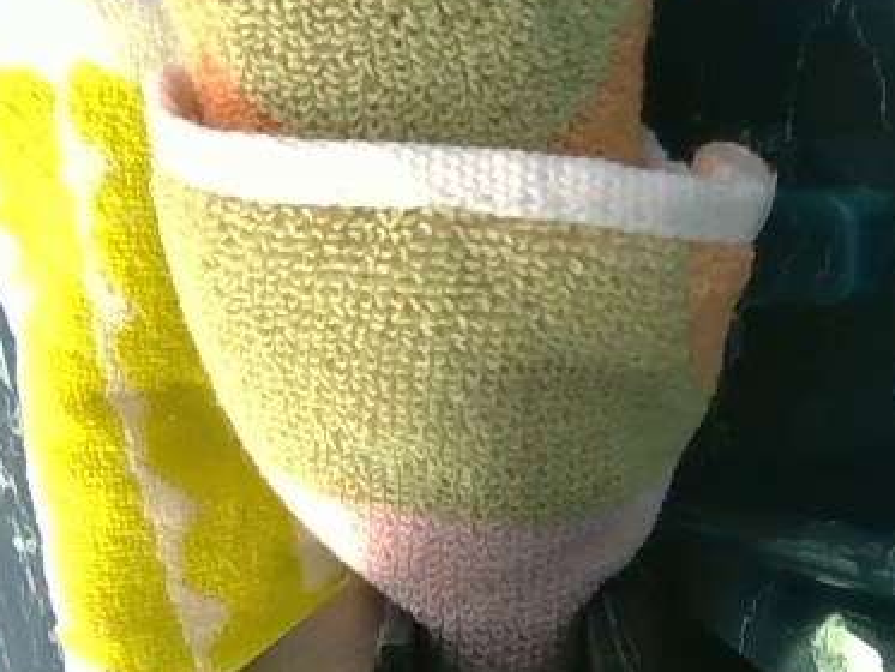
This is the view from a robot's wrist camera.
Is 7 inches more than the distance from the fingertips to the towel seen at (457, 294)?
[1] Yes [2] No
1
